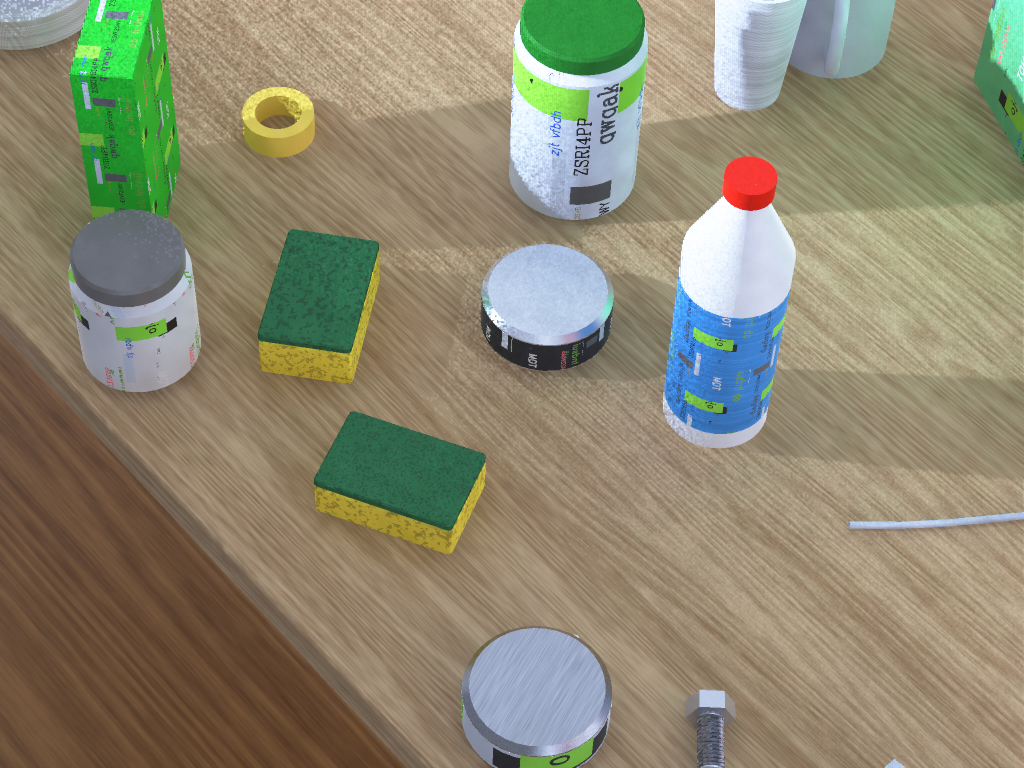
Measured in 3D, the distance from the jar at (577,105) to the bottle at (729,312) is 0.20m.
The photo places the box at (126,107) at a depth of 1.45m.
The jar at (577,105) lies at roughly 1.50m from the camera.
Comparing the can at (536,700) and the point at (767,100), the smaller distance from the camera belongs to the can at (536,700).
The distance between the lens and the bottle at (729,312) is 1.37m.
The distance between the lens and the point at (166,203) is 1.57m.
